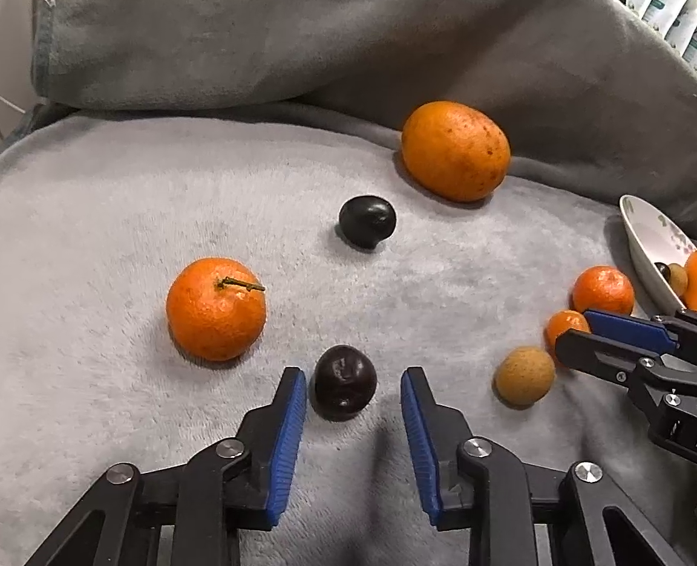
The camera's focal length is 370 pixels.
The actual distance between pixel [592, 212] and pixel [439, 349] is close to 0.253 meters.
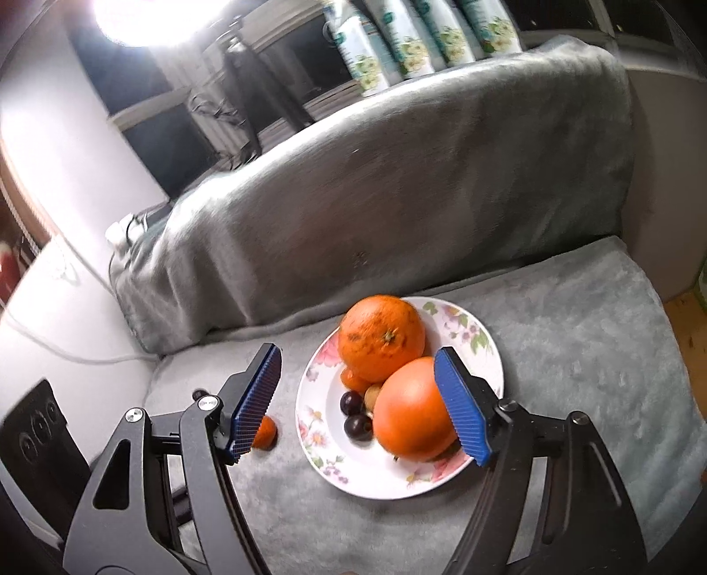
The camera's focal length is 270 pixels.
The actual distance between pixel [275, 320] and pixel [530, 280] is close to 0.324 meters.
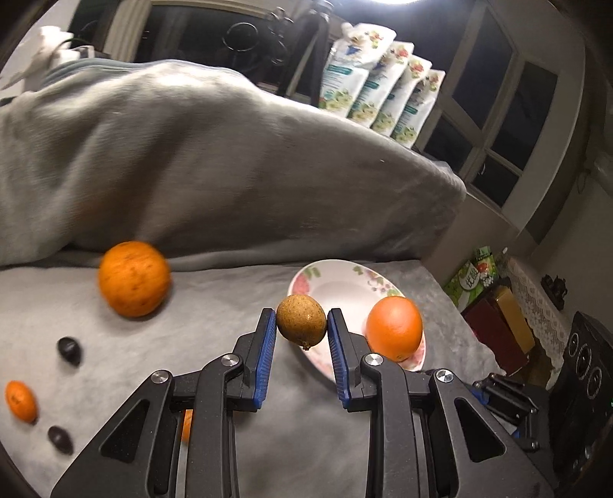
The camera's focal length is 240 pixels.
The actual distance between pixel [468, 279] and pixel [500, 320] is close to 0.188 meters.
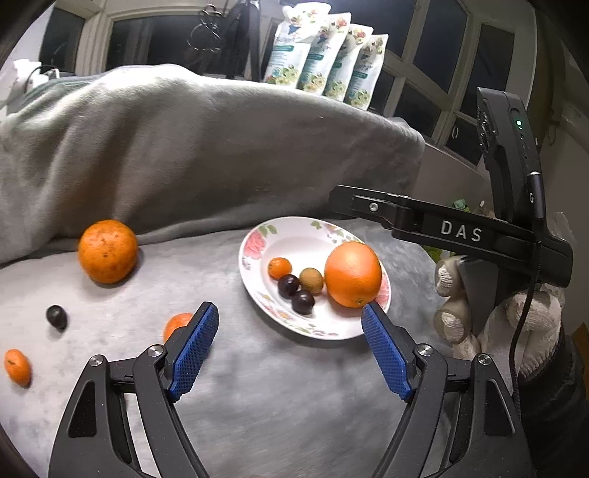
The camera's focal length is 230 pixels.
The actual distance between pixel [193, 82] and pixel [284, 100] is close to 0.105 meters.
